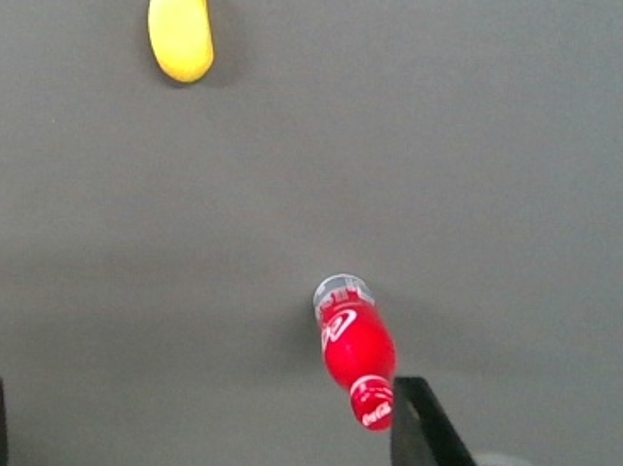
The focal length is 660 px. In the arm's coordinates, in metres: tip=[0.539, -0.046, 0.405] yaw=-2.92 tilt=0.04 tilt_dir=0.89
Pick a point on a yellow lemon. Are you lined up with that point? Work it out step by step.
Yellow lemon: at (181, 29)
Spot straight below the gripper: (237, 153)
Gap right in the image ≈ -0.041 m
Gap up in the image ≈ 0.104 m
Image right, in the arm's axes = (cos(yaw), sin(yaw)) = (cos(-2.92), sin(-2.92)) = (-0.976, -0.220)
Image up, in the arm's axes = (-sin(yaw), cos(yaw)) = (0.220, -0.976)
Move = gap right * image right + gap up * image up = -0.041 * (-0.976, -0.220) + 0.104 * (0.220, -0.976) = (0.063, -0.092) m
Goal = tip + move = (0.539, -0.046) + (0.063, -0.092) = (0.602, -0.138) m
Length of the move = sqrt(0.063^2 + (-0.092)^2) = 0.112 m
Lined up (within 0.02 m)? 0.112 >= 0.02, so no
